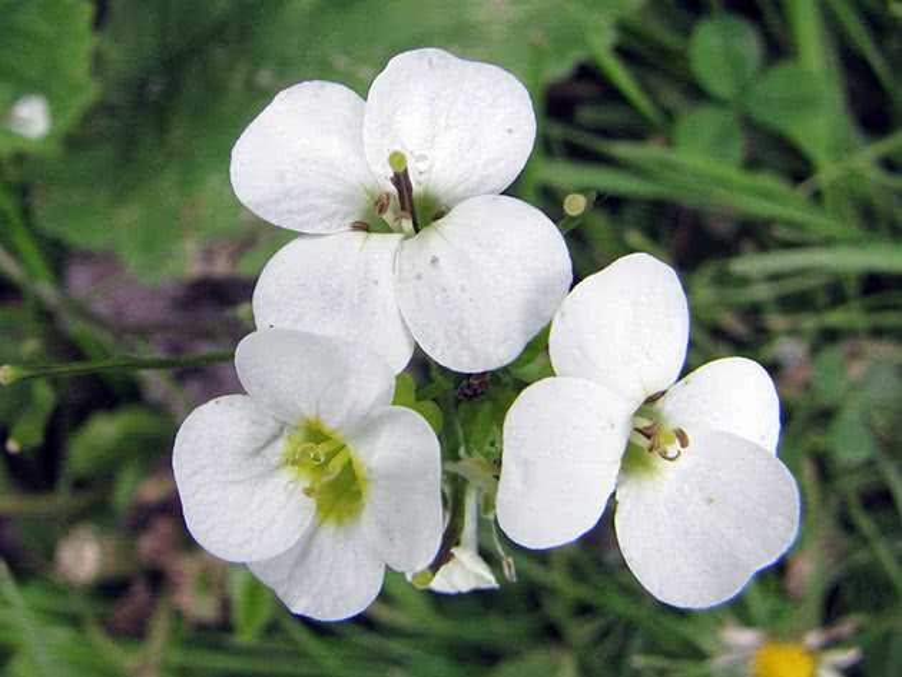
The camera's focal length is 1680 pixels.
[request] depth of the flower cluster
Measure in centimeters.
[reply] 9.5
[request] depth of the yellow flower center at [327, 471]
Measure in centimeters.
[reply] 9.7
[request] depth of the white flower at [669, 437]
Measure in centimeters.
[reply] 9.5
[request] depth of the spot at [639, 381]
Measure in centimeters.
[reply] 9.6
